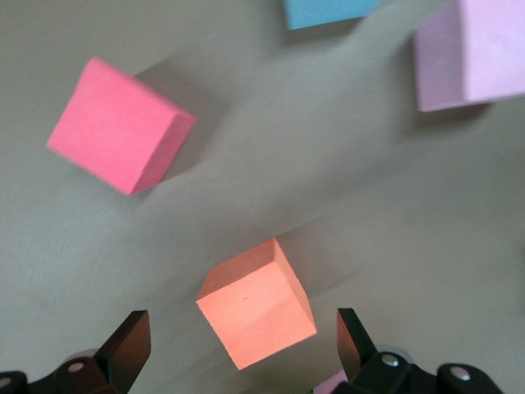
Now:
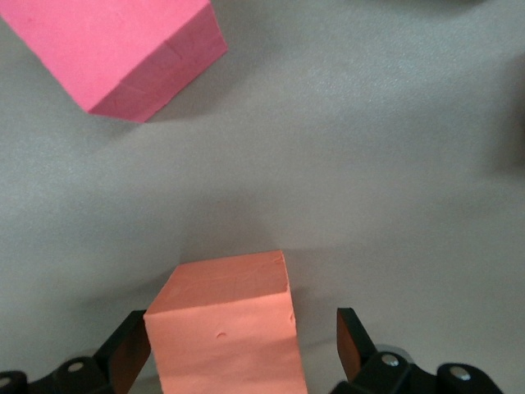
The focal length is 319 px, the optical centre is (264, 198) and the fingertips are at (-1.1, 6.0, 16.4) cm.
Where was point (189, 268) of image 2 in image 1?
[217, 267]
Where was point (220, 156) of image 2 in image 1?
[214, 188]
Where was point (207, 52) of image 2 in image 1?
[184, 130]
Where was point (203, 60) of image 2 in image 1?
[184, 134]
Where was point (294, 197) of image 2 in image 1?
[272, 199]
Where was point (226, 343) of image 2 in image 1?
[249, 302]
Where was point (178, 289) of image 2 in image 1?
[212, 281]
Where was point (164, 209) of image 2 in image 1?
[190, 234]
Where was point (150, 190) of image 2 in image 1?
[177, 225]
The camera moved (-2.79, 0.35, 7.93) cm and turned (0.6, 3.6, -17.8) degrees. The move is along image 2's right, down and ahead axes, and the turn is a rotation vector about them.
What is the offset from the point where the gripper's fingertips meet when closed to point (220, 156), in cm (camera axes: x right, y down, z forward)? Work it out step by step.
In image 1: (214, 188)
Lens distortion: small
With the camera's turn undone = (214, 188) rotated by (-0.6, -3.6, 17.8) degrees = (199, 173)
Disparity in x = 199 - 220 = -21 px
Pixels from centre = 199 - 264 = -65 px
Depth = (focal length * move right - pixels from centre * move ahead) / disparity = (319 * (-2.79) - (-65) * 7.93) / (-21) = (-890.01 - (-515.45)) / (-21) = -374.56 / (-21) = 17.8 cm
Right of the camera = (x - centre x) * depth / focal length = (220 - 264) * 17.8 / 319 = -2.5 cm
Down from the camera = (y - centre y) * depth / focal length = (156 - 198) * 17.8 / 319 = -2.3 cm
From the fingertips = (right, down, depth) - fingertips = (-2.5, -2.3, 17.8) - (-1.1, 6.0, 16.4) = (-1.4, -8.3, 1.4) cm
Would closing now pinch that exact spot? no
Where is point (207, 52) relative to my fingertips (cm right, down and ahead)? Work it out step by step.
In image 1: (184, 130)
Lens distortion: small
With the camera's turn undone = (184, 130) rotated by (-0.6, -3.6, 17.8) degrees = (188, 108)
Disparity in y = 108 - 52 = 56 px
Pixels from centre = 108 - 198 = -90 px
Depth = (focal length * move down - pixels from centre * move ahead) / disparity = (319 * 0.35 - (-90) * 7.93) / 56 = (111.65 - (-713.7)) / 56 = 825.35 / 56 = 14.7 cm
Right of the camera = (x - centre x) * depth / focal length = (207 - 264) * 14.7 / 319 = -2.6 cm
Down from the camera = (y - centre y) * depth / focal length = (52 - 198) * 14.7 / 319 = -6.7 cm
From the fingertips = (right, down, depth) - fingertips = (-2.6, -6.7, 14.7) - (-1.1, 6.0, 16.4) = (-1.5, -12.7, -1.7) cm
Would closing now pinch that exact spot? no
